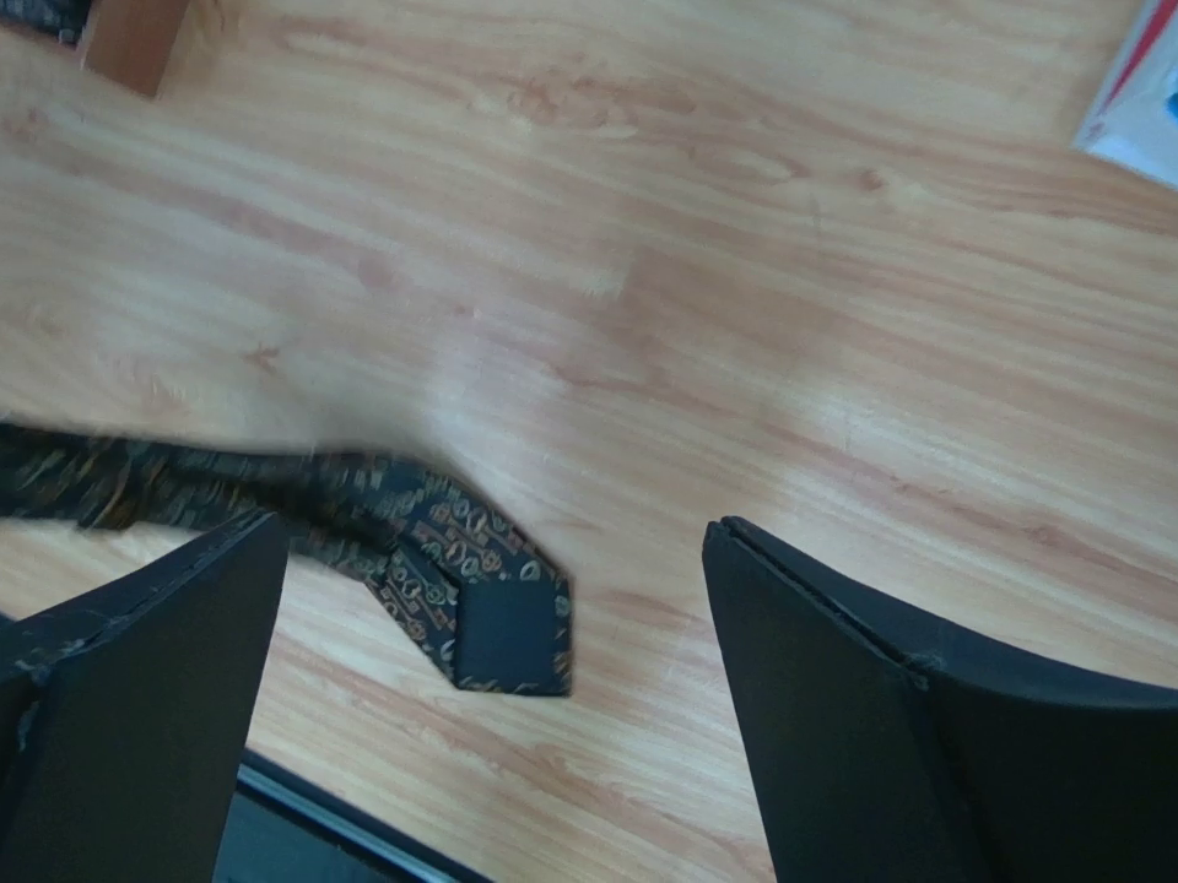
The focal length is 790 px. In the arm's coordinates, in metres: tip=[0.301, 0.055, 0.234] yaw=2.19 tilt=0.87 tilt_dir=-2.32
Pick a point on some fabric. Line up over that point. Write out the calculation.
Fabric: at (450, 599)
Where the gripper would land: (612, 459)
Gap right in the image ≈ -0.078 m
Gap up in the image ≈ -0.068 m
Image right, in the arm's axes = (cos(yaw), sin(yaw)) = (cos(2.19), sin(2.19)) = (-0.580, 0.814)
Image up, in the arm's axes = (-sin(yaw), cos(yaw)) = (-0.814, -0.580)
Move = gap right × image right + gap up × image up = -0.078 × (-0.580, 0.814) + (-0.068) × (-0.814, -0.580) = (0.101, -0.024) m
New position = tip + move = (0.301, 0.055) + (0.101, -0.024) = (0.402, 0.031) m
Length of the move = √(0.101² + (-0.024)²) = 0.104 m
Already lined up (within 0.02 m)? 0.104 ≥ 0.02, so no
